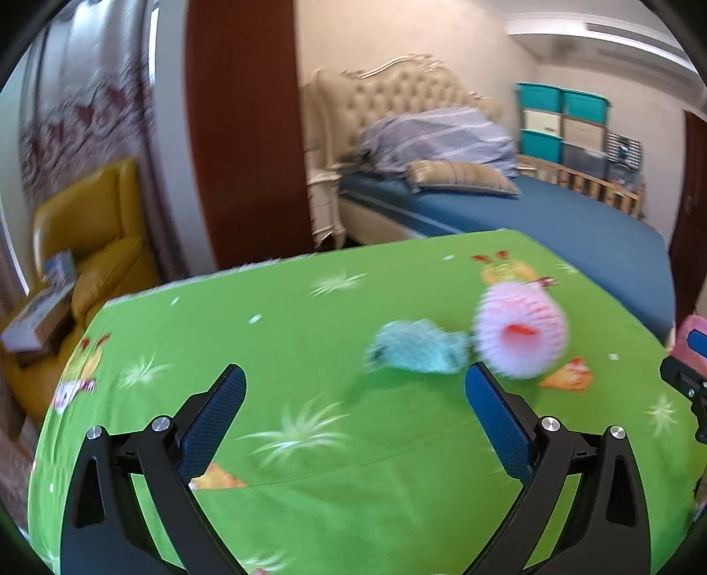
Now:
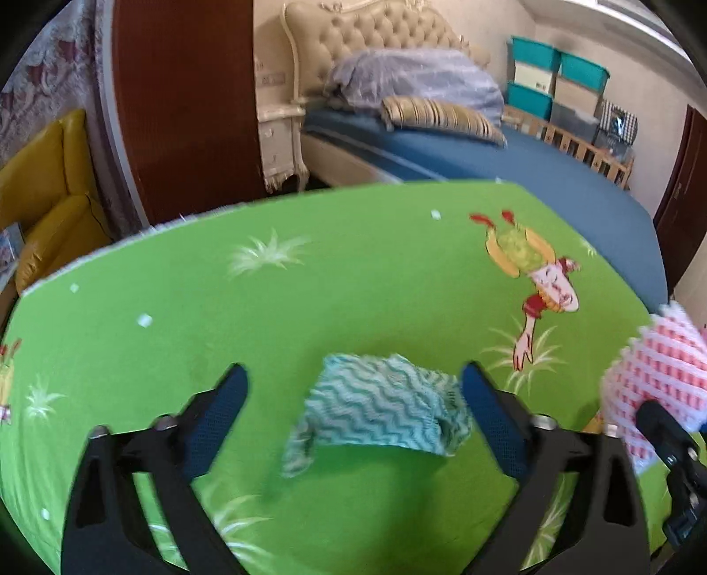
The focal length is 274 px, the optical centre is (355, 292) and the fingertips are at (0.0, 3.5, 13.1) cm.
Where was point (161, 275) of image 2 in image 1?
[260, 294]
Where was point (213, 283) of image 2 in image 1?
[303, 298]
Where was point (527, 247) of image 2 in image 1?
[514, 273]
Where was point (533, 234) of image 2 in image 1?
[522, 264]
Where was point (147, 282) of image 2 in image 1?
[250, 298]
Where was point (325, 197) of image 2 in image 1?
[368, 248]
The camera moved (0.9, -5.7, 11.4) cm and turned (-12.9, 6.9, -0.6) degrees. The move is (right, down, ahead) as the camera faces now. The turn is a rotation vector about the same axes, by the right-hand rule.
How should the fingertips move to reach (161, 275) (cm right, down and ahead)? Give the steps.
Match in image 1: (260, 294)
Lens distortion: too large to triangulate
Depth by eye ~ 19.5 cm
Right of the camera ~ -17.1 cm
Down from the camera ~ -1.5 cm
Offset = (right, down, depth) - fingertips = (-17.1, -1.5, 19.5) - (0.0, 3.5, 13.1) = (-17.1, -5.0, 6.4) cm
Between the fingers? no
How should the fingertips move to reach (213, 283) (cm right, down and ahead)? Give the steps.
Match in image 1: (303, 298)
Lens distortion: too large to triangulate
Depth by eye ~ 19.0 cm
Right of the camera ~ -10.9 cm
Down from the camera ~ -0.7 cm
Offset = (right, down, depth) - fingertips = (-10.9, -0.7, 19.0) - (0.0, 3.5, 13.1) = (-10.9, -4.2, 5.9) cm
Between the fingers? no
